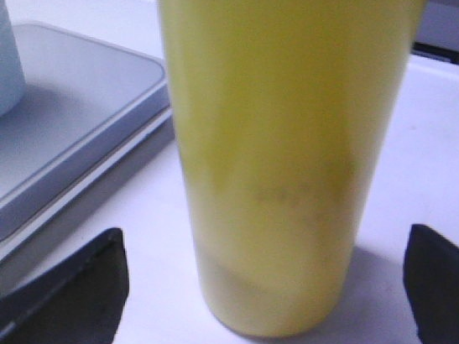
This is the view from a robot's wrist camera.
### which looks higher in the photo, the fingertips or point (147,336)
The fingertips

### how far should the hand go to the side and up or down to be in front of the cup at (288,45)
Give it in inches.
Right 0.1 inches; up 2.4 inches

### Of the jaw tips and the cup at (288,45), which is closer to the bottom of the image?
The jaw tips

